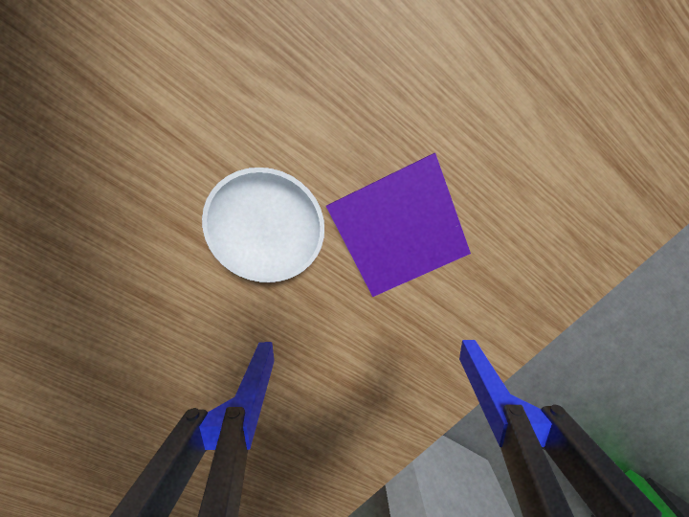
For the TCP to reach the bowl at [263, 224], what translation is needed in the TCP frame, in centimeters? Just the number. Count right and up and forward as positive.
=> (-6.9, 3.2, 10.1)
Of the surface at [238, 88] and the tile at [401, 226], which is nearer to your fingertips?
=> tile at [401, 226]
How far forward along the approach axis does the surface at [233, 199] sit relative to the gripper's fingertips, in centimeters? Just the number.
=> 9.8
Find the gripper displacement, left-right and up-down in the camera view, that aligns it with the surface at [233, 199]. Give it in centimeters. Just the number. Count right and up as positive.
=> (-8.7, 5.1)
